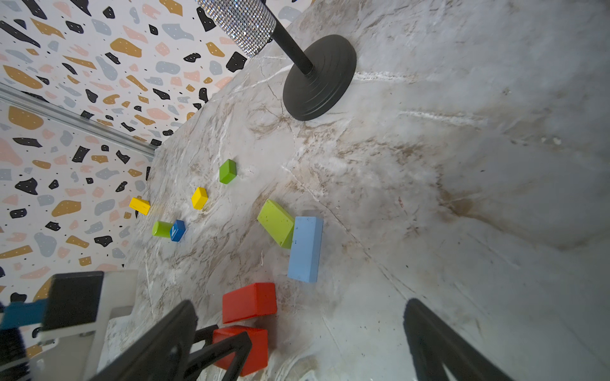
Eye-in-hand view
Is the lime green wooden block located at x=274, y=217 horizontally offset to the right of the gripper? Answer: no
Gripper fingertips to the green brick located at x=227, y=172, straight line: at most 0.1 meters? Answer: no
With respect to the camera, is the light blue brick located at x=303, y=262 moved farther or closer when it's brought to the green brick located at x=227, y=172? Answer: farther
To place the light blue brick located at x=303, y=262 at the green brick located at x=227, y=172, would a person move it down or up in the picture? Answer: up
